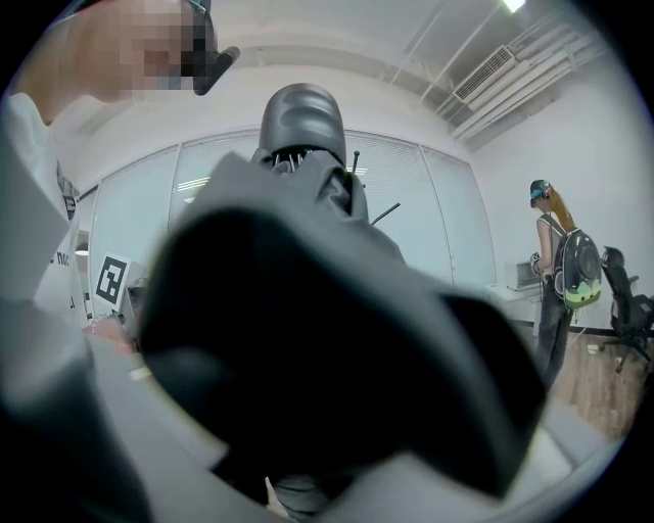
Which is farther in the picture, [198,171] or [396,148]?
[396,148]

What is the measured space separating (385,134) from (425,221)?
2.962ft

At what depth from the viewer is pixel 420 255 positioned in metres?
1.13

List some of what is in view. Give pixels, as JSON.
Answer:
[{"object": "umbrella", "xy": [301, 128]}, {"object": "backpack", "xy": [577, 271]}]

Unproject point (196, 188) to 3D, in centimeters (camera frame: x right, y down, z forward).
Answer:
(-91.2, -49.6, 83.1)

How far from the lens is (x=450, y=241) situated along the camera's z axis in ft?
3.95

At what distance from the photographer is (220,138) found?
0.88 meters

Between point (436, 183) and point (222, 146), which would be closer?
point (222, 146)

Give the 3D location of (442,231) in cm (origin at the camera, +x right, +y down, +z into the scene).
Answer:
(105.1, -25.5, 120.2)

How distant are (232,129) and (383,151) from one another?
1301 mm

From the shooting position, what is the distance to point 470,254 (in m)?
1.25

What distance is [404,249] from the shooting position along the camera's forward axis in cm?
110.5

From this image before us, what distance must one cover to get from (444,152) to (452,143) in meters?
0.41

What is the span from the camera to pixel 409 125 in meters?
1.27

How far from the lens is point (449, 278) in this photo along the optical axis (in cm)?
116.2

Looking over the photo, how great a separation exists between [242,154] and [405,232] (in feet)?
4.49

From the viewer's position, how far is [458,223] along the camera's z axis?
1.26 m
